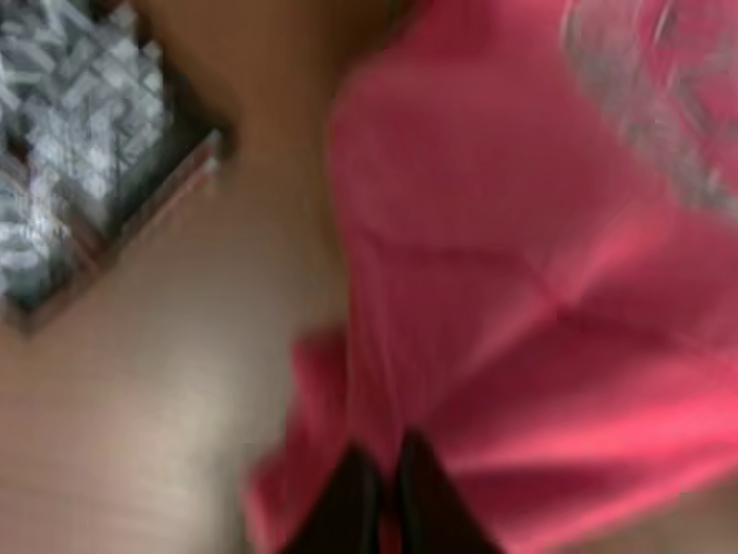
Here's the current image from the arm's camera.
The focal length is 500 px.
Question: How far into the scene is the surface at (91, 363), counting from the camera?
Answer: 33.3 cm

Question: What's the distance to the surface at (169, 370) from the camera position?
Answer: 34.1 cm

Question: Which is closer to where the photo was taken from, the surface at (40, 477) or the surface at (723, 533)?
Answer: the surface at (40, 477)

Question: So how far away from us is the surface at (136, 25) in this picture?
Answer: 29.9 cm

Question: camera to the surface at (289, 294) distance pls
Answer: 34.5 cm

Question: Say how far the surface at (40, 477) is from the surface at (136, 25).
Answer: 29.8 cm

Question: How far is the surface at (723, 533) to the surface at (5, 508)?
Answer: 55.6 cm

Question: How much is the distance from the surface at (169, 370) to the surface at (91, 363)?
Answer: 4.9 cm

